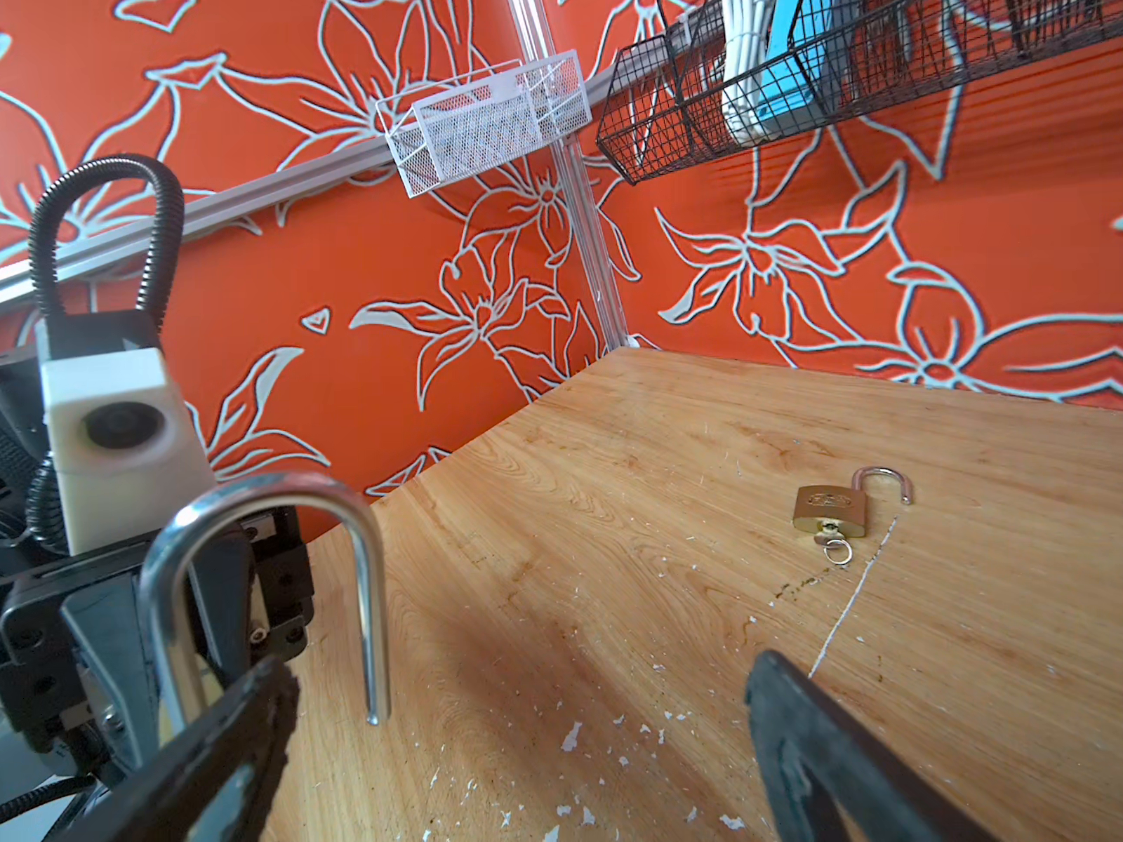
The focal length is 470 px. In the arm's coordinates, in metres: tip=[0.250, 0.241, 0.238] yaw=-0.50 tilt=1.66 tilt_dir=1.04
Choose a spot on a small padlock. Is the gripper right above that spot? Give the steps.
Small padlock: at (829, 509)
Spot straight below the gripper: below the image
Error right in the image ≈ 0.191 m
Error up in the image ≈ 0.250 m
Image right, in the arm's axes = (cos(yaw), sin(yaw)) = (cos(-0.50), sin(-0.50)) = (0.878, -0.479)
Image up, in the arm's axes = (-sin(yaw), cos(yaw)) = (0.479, 0.878)
Move = error right × image right + error up × image up = 0.191 × (0.878, -0.479) + 0.250 × (0.479, 0.878) = (0.287, 0.128) m
Target = tip + move = (0.250, 0.241) + (0.287, 0.128) = (0.537, 0.369) m
Distance to move = √(0.287² + 0.128²) = 0.314 m
Lined up (within 0.02 m)? 0.314 ≥ 0.02, so no
